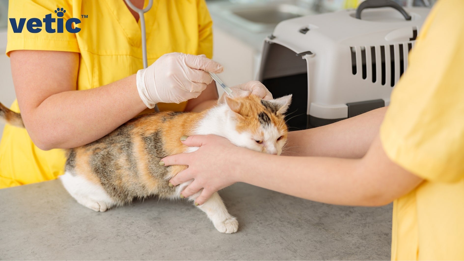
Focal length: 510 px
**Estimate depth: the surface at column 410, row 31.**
That's 1.057 m.

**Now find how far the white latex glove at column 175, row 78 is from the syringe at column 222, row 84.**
It comes to 0.097 m.

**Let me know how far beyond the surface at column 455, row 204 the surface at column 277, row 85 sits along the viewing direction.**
0.590 m, approximately.

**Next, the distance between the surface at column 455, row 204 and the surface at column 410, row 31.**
I'd say 0.522 m.

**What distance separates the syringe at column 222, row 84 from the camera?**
I'd estimate 0.892 m.

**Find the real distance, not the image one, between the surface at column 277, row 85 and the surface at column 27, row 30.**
Best guess: 0.593 m.

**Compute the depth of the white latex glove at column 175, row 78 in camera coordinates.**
Depth: 0.832 m.

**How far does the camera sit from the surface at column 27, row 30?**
0.839 m from the camera.

